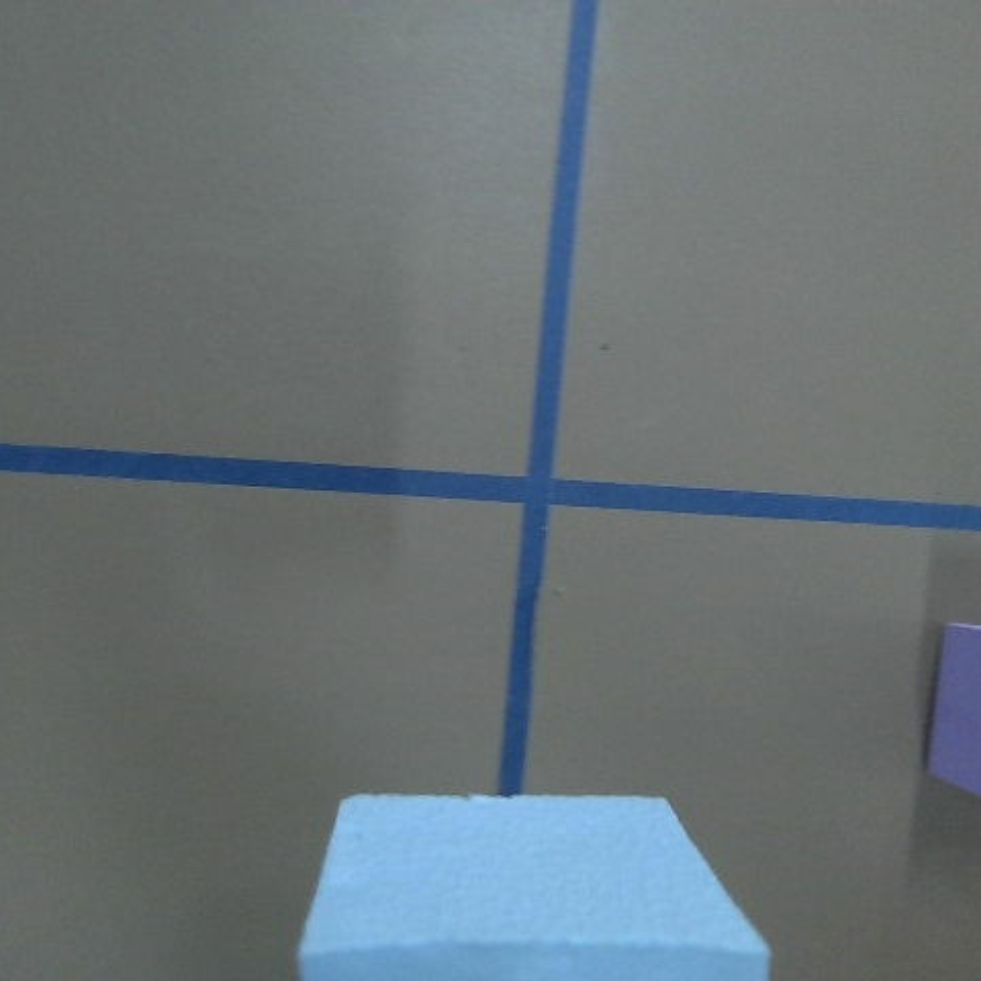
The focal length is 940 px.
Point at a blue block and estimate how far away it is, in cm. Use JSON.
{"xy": [442, 888], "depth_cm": 12.5}
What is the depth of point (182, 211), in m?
0.345
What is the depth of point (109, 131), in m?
0.342
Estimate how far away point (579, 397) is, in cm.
36.2
